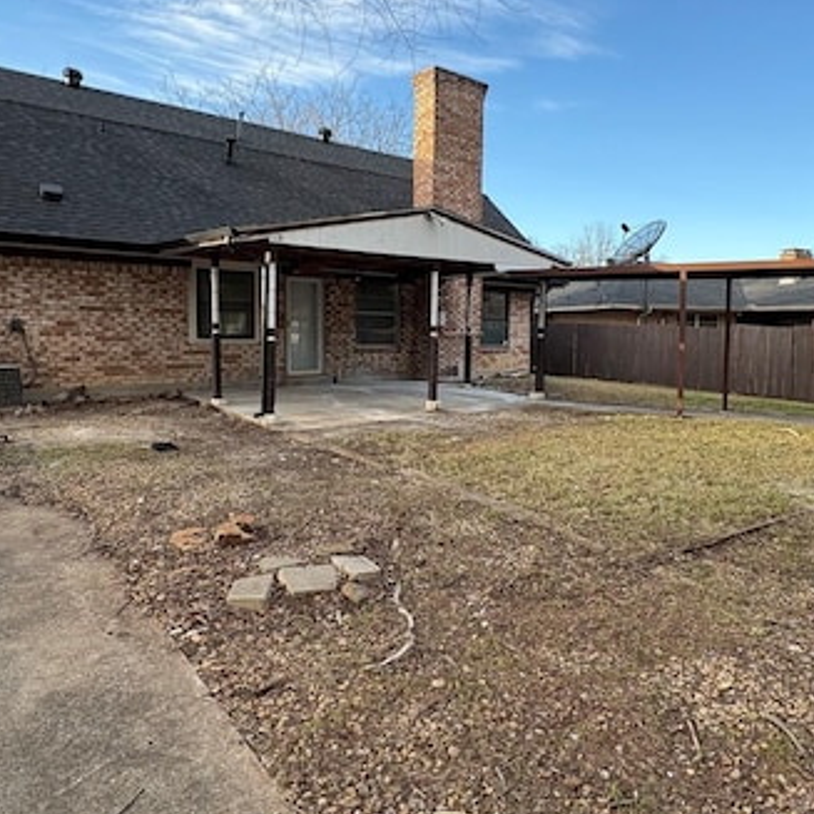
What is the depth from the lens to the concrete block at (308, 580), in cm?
383.7
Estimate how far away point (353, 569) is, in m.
4.023
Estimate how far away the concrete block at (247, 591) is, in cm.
361.3
